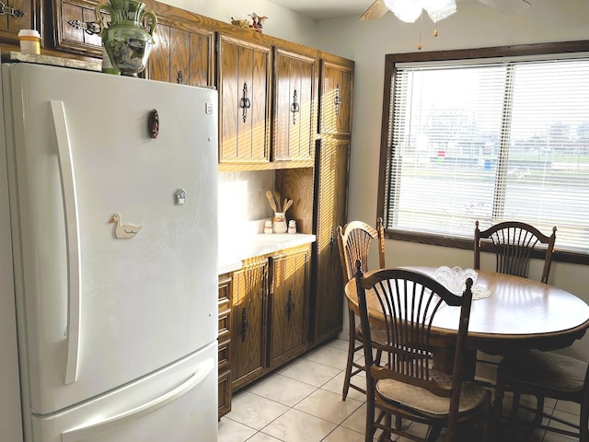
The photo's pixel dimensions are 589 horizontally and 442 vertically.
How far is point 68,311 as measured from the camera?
61.2 inches

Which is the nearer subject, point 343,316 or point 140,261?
point 140,261

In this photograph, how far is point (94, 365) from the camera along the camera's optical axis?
5.47 feet

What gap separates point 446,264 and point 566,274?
783 mm

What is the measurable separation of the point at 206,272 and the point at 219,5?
1925 mm

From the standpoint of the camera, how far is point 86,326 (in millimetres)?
1626

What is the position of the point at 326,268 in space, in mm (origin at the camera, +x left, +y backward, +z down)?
(-237, -3898, 354)

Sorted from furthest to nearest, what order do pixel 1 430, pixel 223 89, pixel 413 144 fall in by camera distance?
pixel 413 144 > pixel 223 89 > pixel 1 430

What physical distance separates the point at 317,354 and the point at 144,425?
7.07 ft

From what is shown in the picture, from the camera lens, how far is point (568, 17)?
326cm

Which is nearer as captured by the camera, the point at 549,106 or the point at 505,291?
the point at 505,291

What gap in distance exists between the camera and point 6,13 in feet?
5.86

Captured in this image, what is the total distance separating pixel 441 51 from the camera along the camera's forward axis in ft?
12.1

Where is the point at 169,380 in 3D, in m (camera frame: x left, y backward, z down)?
(0.47, -1.96, 0.60)

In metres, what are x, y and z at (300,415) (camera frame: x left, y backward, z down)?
(-0.03, -2.97, 1.11)

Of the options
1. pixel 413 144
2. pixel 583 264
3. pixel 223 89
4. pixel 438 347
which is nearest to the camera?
pixel 438 347

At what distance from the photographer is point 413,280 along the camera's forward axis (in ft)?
6.79

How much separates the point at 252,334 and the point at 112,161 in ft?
5.84

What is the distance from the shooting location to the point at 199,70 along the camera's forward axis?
2.64 m

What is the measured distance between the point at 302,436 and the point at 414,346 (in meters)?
0.95

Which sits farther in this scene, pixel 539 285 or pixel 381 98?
pixel 381 98

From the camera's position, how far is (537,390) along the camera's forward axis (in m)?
2.44

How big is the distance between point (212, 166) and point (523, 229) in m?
2.26
